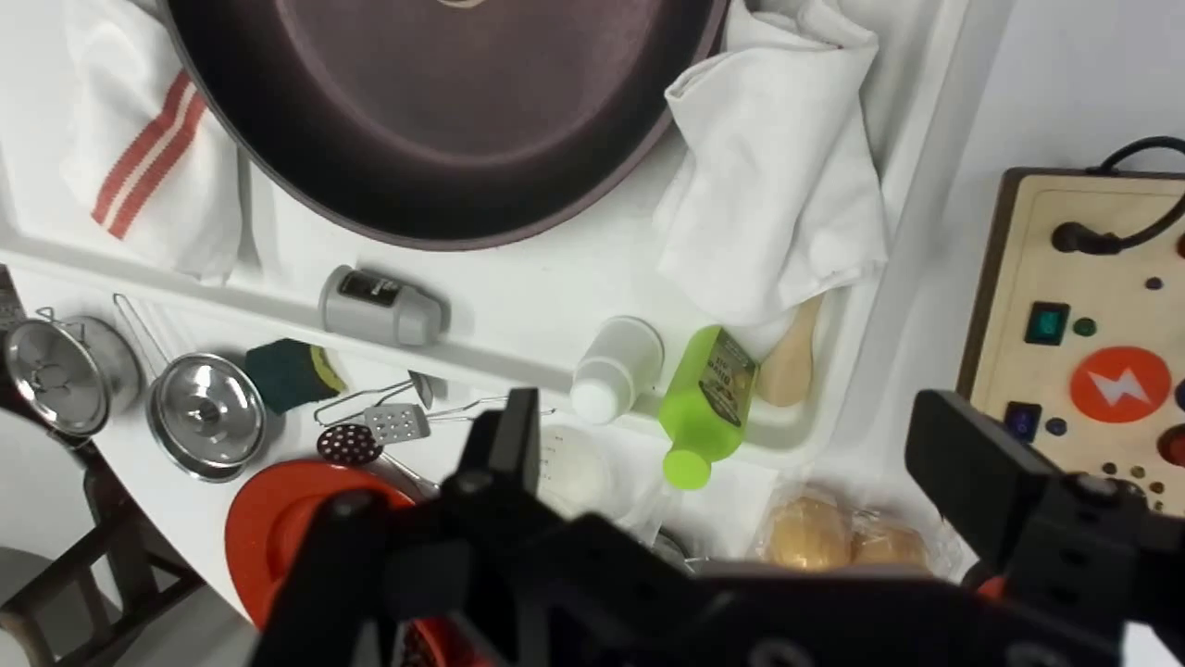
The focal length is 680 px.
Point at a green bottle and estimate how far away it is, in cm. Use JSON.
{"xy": [708, 398], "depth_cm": 34.5}
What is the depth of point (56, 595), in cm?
122.2
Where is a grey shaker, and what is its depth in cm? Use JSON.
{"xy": [380, 305], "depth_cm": 42.9}
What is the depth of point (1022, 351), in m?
0.326
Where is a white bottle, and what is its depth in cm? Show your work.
Location: (617, 366)
Opposite edges: (586, 351), (646, 391)
Size in the image = √((646 - 586)² + (391 - 351)²) = 72 px
Actual size ≈ 4.4 cm
Depth = focal length × actual size / size in the image = 680 × 4.4 / 72 = 41.6 cm
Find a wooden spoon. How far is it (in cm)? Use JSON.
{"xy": [792, 361], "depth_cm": 39.1}
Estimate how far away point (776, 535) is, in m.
0.405
